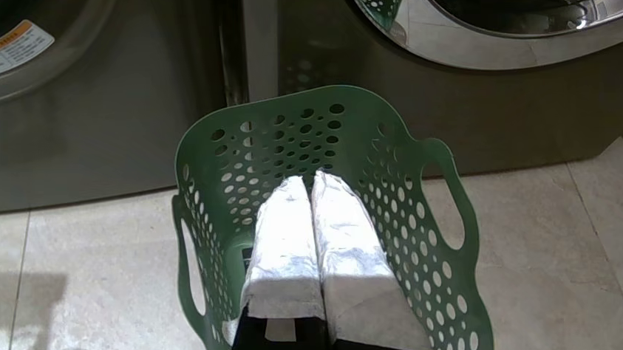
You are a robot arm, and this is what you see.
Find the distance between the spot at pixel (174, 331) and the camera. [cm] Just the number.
72.4
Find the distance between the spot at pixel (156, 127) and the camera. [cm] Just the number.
68.5
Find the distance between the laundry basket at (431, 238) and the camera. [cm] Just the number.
57.5
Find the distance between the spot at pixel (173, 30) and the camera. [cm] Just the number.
55.3
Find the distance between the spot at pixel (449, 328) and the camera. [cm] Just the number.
52.7
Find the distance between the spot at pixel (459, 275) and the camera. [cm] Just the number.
50.0
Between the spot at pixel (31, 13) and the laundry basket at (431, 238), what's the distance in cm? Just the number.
52.8
